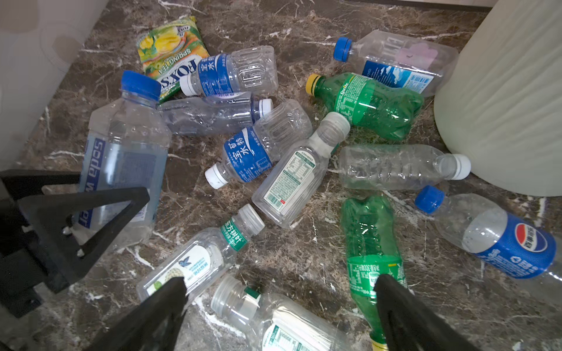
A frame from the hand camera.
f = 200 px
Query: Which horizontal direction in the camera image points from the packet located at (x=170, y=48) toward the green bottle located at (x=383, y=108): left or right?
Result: right
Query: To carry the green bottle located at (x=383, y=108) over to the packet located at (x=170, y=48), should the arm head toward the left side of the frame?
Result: yes
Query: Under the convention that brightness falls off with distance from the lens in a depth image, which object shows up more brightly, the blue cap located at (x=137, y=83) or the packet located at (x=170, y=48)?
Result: the blue cap
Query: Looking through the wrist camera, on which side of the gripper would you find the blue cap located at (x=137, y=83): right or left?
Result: left
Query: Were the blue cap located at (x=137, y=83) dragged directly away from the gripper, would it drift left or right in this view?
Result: left
